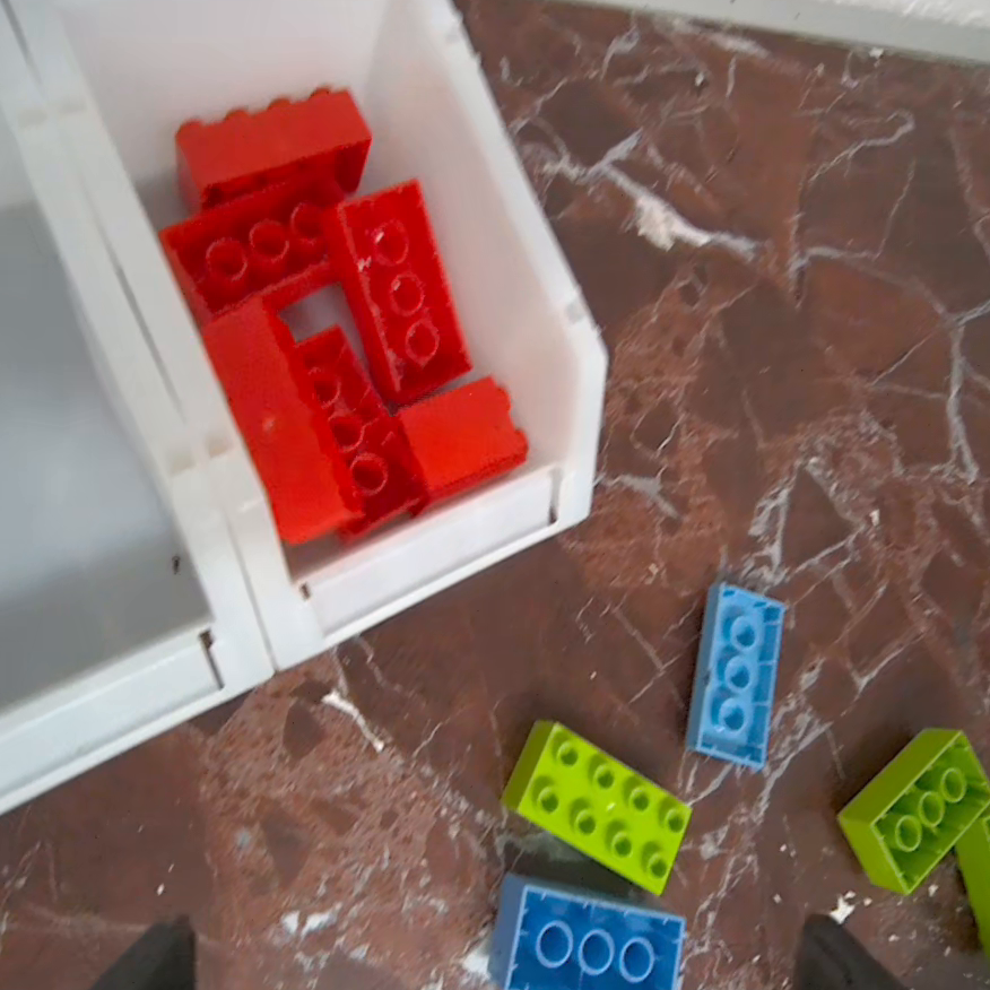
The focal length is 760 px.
(1) Robot gripper fingers open to 60 mm: is the studs-up lime brick near column 576, row 791 too wide to fit between them?
Solution: no
(2) Toward the smaller-looking blue brick near column 583, row 951, does the studs-up lime brick near column 576, row 791 need to move up or down in the image?
Solution: down
